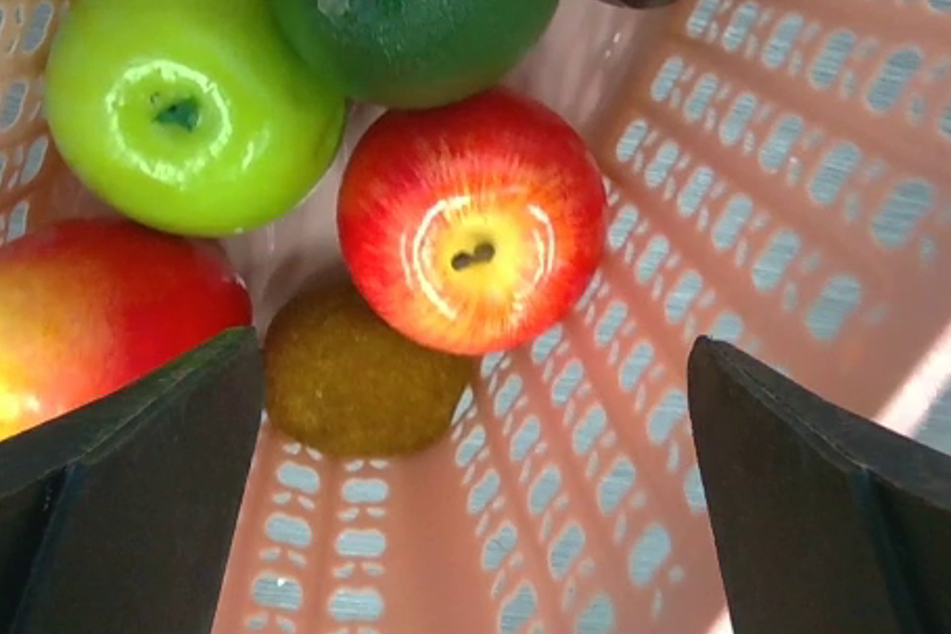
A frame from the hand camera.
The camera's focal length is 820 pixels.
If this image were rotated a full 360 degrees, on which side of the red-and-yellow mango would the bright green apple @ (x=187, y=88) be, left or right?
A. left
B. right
B

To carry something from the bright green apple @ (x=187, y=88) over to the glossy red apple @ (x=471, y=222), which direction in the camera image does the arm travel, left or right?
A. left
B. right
B

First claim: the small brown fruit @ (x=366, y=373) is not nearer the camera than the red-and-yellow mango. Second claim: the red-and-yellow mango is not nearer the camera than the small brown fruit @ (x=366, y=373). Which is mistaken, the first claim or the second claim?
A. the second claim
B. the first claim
A

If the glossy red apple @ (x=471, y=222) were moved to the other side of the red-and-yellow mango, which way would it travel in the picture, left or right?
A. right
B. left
B

